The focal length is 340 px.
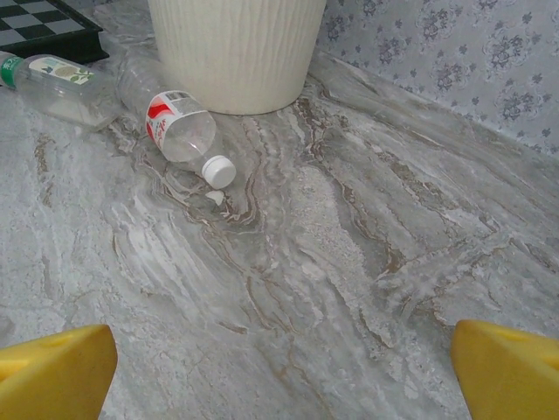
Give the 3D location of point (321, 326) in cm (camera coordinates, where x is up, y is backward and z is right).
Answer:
(-9.9, -29.1, 3.5)

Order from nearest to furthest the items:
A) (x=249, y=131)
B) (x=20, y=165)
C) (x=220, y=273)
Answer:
1. (x=220, y=273)
2. (x=20, y=165)
3. (x=249, y=131)

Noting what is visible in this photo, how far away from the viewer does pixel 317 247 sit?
13.61 inches

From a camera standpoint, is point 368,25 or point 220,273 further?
point 368,25

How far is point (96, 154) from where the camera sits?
15.39 inches

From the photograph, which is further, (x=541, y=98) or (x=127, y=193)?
(x=541, y=98)

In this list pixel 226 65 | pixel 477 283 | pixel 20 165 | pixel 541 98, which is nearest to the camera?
pixel 477 283

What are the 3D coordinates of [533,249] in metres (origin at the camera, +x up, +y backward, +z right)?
(-0.045, -0.382, 0.286)

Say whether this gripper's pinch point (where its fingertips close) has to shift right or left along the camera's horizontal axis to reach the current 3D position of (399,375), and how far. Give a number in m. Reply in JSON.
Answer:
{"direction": "right", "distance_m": 0.094}

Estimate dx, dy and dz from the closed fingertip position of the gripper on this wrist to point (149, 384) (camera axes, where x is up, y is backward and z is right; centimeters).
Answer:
(-9.1, -15.2, -9.6)

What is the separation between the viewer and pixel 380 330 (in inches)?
11.64

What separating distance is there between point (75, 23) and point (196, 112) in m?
0.317

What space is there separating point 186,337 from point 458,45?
0.581 m

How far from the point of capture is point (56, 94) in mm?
380

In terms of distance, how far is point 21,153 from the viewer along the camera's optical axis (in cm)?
37.6

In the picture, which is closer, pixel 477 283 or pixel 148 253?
pixel 148 253

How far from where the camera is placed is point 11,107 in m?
0.426

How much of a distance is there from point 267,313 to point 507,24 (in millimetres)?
534

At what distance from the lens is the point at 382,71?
641 millimetres

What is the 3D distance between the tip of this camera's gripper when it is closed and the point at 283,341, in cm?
19.9

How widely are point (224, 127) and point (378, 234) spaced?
24.4 centimetres

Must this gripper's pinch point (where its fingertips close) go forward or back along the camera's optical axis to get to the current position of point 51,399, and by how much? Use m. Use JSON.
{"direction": "back", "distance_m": 0.024}

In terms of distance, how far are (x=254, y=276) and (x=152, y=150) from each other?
208mm

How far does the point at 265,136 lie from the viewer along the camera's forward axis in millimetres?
454

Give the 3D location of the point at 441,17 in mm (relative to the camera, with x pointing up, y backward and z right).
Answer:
(306, -537, 256)

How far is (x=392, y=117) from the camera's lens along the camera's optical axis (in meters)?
0.527

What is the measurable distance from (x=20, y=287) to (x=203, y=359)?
0.539 ft
